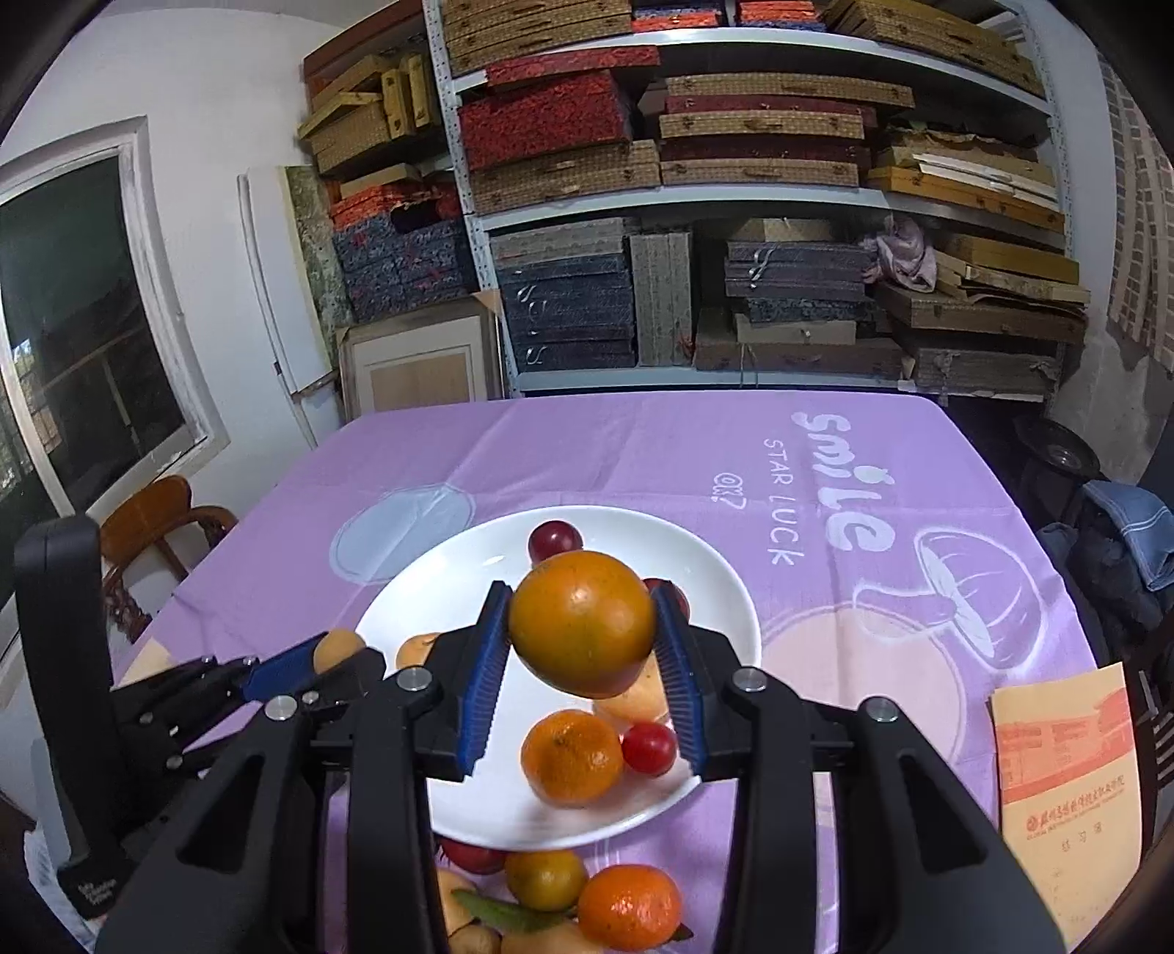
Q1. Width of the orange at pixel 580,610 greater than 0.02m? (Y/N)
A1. Y

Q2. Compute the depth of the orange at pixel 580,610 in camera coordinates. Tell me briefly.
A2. Somewhere near 0.101m.

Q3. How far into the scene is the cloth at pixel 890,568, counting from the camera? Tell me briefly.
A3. 0.284m, roughly.

